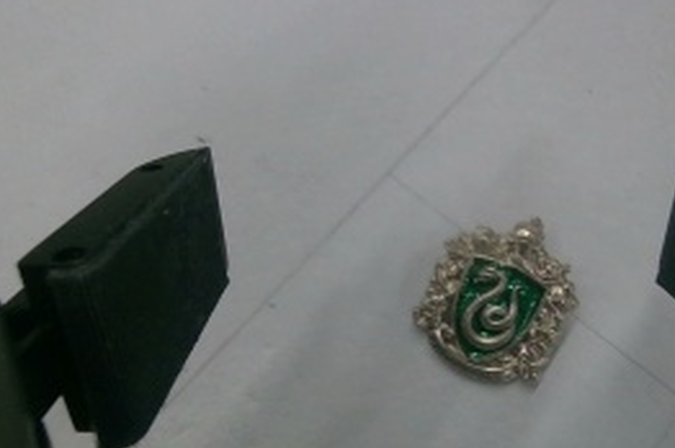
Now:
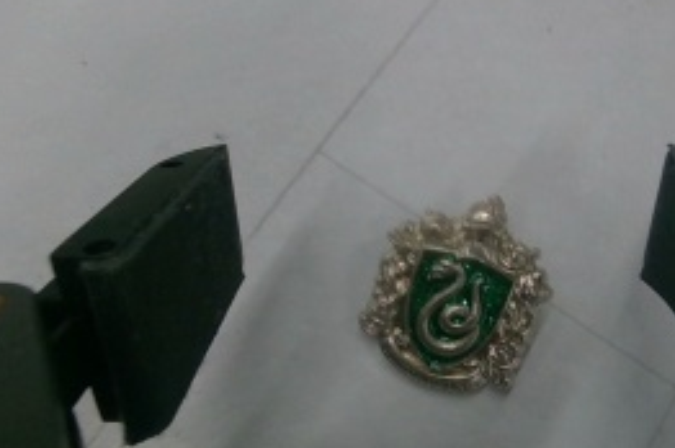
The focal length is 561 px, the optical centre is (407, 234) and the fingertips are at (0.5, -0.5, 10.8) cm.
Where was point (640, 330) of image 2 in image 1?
[652, 346]
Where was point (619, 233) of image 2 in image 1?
[640, 262]
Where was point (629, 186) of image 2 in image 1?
[651, 225]
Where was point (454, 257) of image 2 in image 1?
[498, 265]
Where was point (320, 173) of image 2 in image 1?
[389, 191]
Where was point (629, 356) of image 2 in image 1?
[642, 368]
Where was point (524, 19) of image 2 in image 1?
[569, 81]
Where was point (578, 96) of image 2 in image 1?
[611, 146]
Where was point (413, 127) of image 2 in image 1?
[470, 160]
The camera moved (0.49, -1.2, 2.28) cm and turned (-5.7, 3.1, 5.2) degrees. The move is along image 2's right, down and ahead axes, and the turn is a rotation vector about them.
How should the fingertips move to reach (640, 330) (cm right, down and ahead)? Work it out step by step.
Same point in image 1: (652, 346)
Lens distortion: small
Corrected for the turn = (652, 346) rotated by (5.7, -3.1, -5.2) degrees = (620, 267)
Shift in y = 267 − 330 = -63 px
Pixels from centre = 267 − 234 = 33 px
Depth = (focal length × move down − pixels from centre × move ahead) / shift = (561 × (-1.2) − 33 × 2.28) / (-63) = (-673.2 − 75.24) / (-63) = -748.44 / (-63) = 11.9 cm
Right of the camera = (x − centre x) × depth / focal length = (640 − 407) × 11.9 / 561 = 4.9 cm
Down from the camera = (y − centre y) × depth / focal length = (330 − 234) × 11.9 / 561 = 2.0 cm
Offset = (right, down, depth) − fingertips = (4.9, 2.0, 11.9) − (0.5, -0.5, 10.8) = (4.4, 2.5, 1.1) cm
Between the fingers? no
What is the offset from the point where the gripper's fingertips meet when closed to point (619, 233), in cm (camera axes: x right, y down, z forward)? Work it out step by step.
Same point in image 1: (640, 262)
Lens distortion: small
Corrected for the turn = (640, 262) rotated by (5.7, -3.1, -5.2) degrees = (605, 187)
Shift in y = 187 − 233 = -46 px
Pixels from centre = 187 − 234 = -47 px
Depth = (focal length × move down − pixels from centre × move ahead) / shift = (561 × (-1.2) − (-47) × 2.28) / (-46) = (-673.2 − (-107.16)) / (-46) = -566.04 / (-46) = 12.3 cm
Right of the camera = (x − centre x) × depth / focal length = (619 − 407) × 12.3 / 561 = 4.6 cm
Down from the camera = (y − centre y) × depth / focal length = (233 − 234) × 12.3 / 561 = 0.0 cm
Offset = (right, down, depth) − fingertips = (4.6, 0.0, 12.3) − (0.5, -0.5, 10.8) = (4.1, 0.5, 1.5) cm
Between the fingers? maybe
